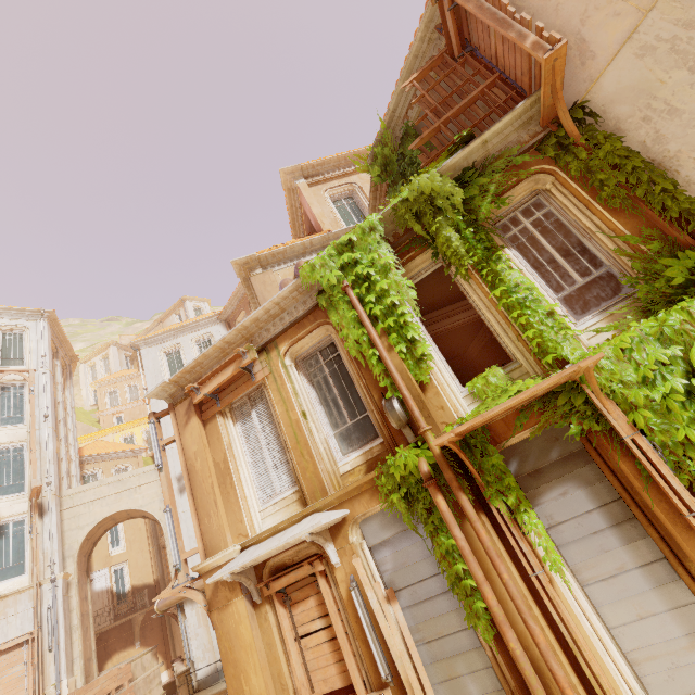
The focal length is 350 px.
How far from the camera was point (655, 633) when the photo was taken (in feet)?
15.4

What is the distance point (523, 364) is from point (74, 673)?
23.1 metres

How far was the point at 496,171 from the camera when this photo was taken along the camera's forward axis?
22.4 ft

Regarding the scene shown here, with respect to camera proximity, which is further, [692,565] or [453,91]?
[453,91]

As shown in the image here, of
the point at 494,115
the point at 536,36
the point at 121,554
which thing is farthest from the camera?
the point at 121,554

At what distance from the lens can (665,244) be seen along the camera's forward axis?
543cm

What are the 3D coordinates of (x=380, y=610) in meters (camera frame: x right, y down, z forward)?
(0.58, 4.59, 6.06)

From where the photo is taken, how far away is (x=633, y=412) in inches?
196

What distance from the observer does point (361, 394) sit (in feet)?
24.6

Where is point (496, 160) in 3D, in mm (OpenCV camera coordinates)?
(2937, -3685, 6836)

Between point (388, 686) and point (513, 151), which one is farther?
point (513, 151)

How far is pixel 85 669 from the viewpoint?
16344 mm

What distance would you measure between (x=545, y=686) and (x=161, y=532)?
31.2 m

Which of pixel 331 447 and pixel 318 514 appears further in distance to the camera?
pixel 331 447

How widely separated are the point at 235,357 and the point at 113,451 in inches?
1127

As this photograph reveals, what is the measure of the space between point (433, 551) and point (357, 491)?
1.66 meters

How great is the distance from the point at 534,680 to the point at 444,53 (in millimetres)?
11503

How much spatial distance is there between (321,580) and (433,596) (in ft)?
6.89

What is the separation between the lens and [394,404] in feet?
20.1

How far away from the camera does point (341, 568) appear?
21.5 feet

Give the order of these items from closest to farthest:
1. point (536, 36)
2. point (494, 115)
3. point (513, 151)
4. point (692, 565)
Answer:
point (692, 565), point (536, 36), point (513, 151), point (494, 115)

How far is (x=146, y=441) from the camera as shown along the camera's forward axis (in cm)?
3916

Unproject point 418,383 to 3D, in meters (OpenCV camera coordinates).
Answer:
(1.36, 0.69, 6.62)
